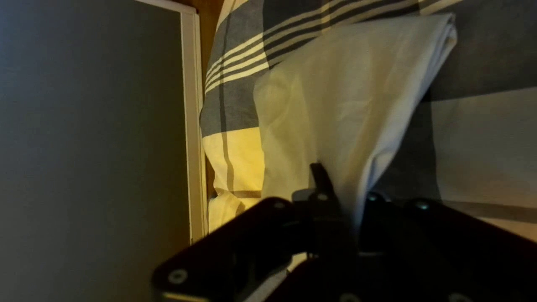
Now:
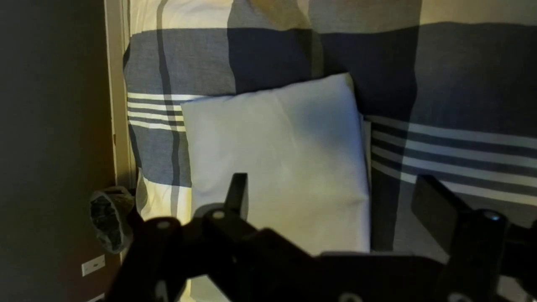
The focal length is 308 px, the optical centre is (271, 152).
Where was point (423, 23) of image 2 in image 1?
out of view
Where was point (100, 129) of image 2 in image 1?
[178, 233]
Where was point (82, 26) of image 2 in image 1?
[166, 149]
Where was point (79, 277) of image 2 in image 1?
out of view
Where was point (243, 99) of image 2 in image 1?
out of view
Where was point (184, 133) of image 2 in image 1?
out of view
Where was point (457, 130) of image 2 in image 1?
out of view
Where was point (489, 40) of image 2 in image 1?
out of view
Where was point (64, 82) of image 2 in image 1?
[151, 197]
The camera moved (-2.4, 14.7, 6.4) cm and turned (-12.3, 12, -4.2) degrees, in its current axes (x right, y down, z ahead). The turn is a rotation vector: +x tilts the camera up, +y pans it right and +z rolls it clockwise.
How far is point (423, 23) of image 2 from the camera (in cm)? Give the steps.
Same point in image 1: out of view, so can't triangulate
Depth ≈ 18.6 cm
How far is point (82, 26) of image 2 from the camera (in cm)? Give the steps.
Same point in image 1: (166, 149)
Lens distortion: small
Corrected for the turn = (166, 149) rotated by (12.3, -12, 4.2) degrees = (86, 66)
Shift in y = 66 − 26 = 40 px
Pixels from centre = 66 − 152 = -86 px
Depth = (focal length × move down − pixels from centre × move ahead) / shift = (308 × 14.7 − (-86) × 6.4) / 40 = (4527.6 − (-550.4)) / 40 = 5078 / 40 = 127.0 cm
